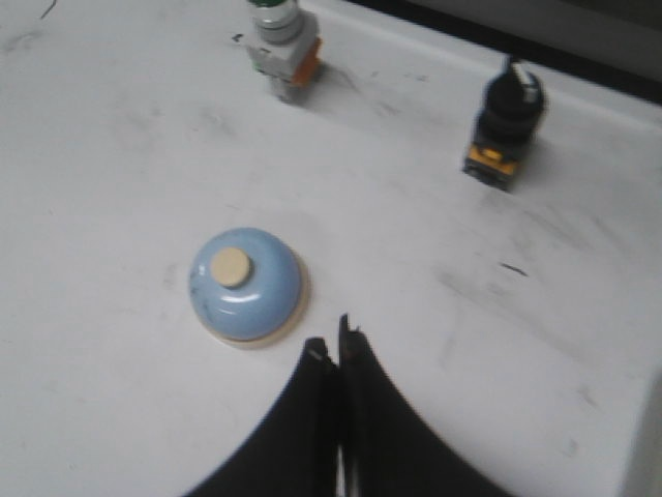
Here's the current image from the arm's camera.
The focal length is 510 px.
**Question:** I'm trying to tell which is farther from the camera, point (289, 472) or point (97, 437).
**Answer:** point (97, 437)

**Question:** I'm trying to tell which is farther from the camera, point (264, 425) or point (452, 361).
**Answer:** point (452, 361)

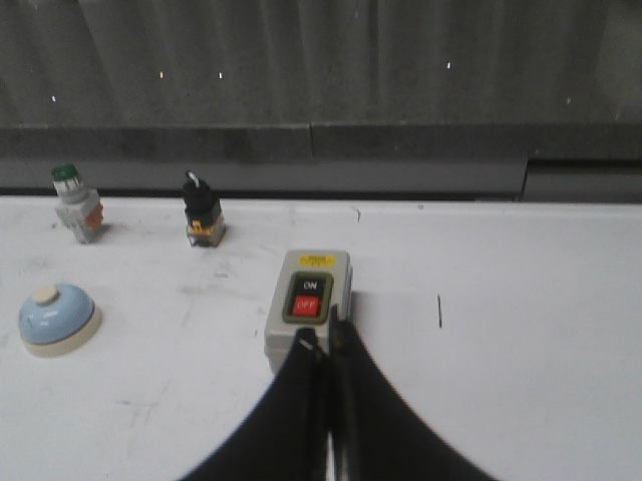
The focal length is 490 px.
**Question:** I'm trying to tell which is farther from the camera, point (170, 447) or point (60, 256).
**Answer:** point (60, 256)

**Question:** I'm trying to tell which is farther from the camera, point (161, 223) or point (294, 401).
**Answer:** point (161, 223)

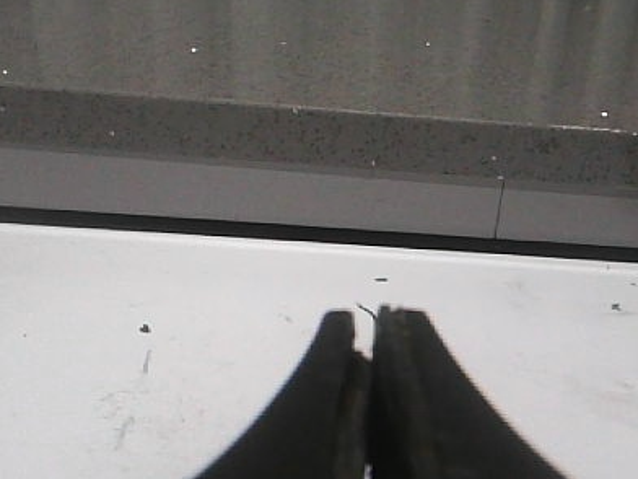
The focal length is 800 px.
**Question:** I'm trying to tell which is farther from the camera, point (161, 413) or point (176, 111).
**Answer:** point (176, 111)

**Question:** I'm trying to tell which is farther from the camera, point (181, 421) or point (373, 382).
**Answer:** point (181, 421)

